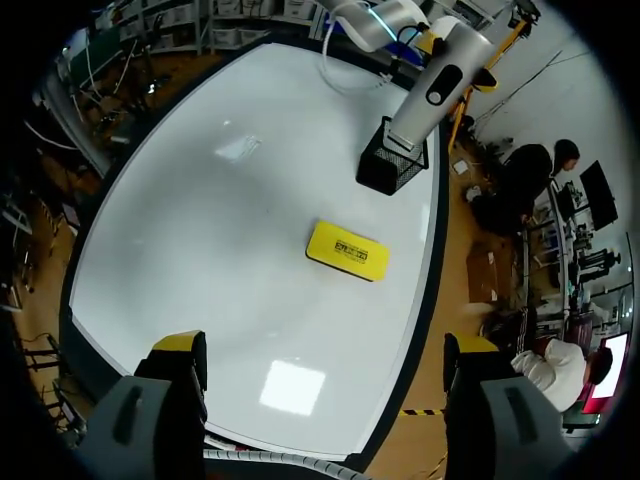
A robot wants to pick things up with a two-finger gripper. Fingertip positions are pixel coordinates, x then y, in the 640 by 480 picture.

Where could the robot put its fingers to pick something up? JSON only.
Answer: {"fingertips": [[340, 282], [346, 228]]}

